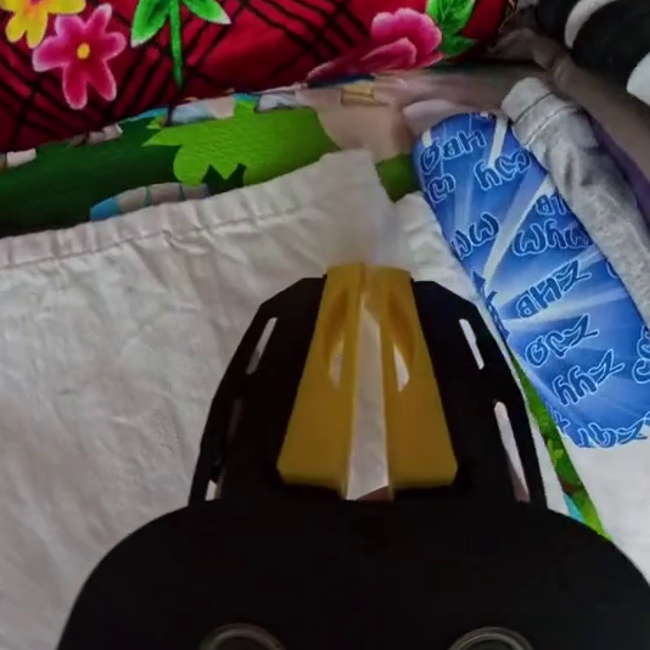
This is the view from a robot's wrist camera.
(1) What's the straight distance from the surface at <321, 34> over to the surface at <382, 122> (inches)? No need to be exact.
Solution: The direct distance between the surface at <321, 34> and the surface at <382, 122> works out to 4 inches.
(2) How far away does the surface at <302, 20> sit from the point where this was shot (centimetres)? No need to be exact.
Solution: From the viewpoint of this photo, the surface at <302, 20> is 24 centimetres away.
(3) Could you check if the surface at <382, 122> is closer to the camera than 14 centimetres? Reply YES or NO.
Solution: NO.
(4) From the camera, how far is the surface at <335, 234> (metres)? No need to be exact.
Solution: From where the picture was taken, the surface at <335, 234> is about 0.23 metres away.
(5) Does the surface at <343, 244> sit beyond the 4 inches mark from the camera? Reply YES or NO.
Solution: YES.
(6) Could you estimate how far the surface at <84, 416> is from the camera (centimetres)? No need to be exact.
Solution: Looking through the camera, the surface at <84, 416> is about 18 centimetres away.
